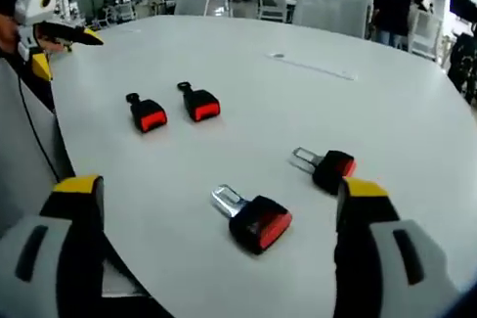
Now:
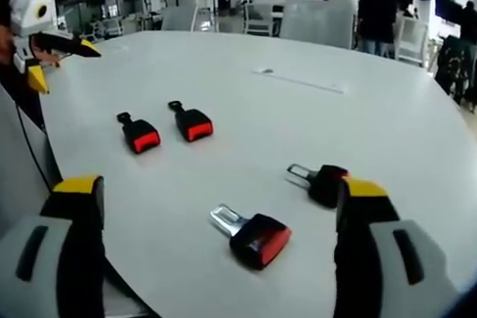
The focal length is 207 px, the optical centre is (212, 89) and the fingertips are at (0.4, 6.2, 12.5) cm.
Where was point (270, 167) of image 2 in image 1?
[275, 150]
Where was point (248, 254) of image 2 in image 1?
[247, 238]
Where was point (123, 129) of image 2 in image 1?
[131, 109]
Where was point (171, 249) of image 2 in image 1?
[170, 229]
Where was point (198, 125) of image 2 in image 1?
[206, 106]
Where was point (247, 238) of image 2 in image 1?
[247, 221]
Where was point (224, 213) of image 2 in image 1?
[225, 194]
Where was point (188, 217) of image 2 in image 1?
[190, 198]
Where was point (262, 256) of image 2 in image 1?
[261, 240]
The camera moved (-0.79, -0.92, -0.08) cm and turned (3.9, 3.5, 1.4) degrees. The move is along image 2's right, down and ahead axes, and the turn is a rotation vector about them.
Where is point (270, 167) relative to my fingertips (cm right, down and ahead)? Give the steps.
Same point in image 1: (275, 150)
Lens distortion: small
With the camera's turn undone = (275, 150) rotated by (-3.9, -3.5, -1.4) degrees = (264, 163)
Disparity in x = 264 - 270 = -6 px, too small to triangulate
Depth ≈ 27.4 cm
Right of the camera ≈ 8.3 cm
Down from the camera ≈ 11.3 cm
From the fingertips = (right, down, depth) - fingertips = (8.3, 11.3, 27.4) - (0.4, 6.2, 12.5) = (7.9, 5.1, 14.9) cm
Between the fingers? no
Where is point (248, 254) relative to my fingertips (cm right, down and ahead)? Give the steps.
Same point in image 1: (247, 238)
Lens distortion: too large to triangulate
Depth ≈ 14.2 cm
Right of the camera ≈ 3.3 cm
Down from the camera ≈ 15.2 cm
From the fingertips = (right, down, depth) - fingertips = (3.3, 15.2, 14.2) - (0.4, 6.2, 12.5) = (2.9, 9.0, 1.7) cm
Between the fingers? no
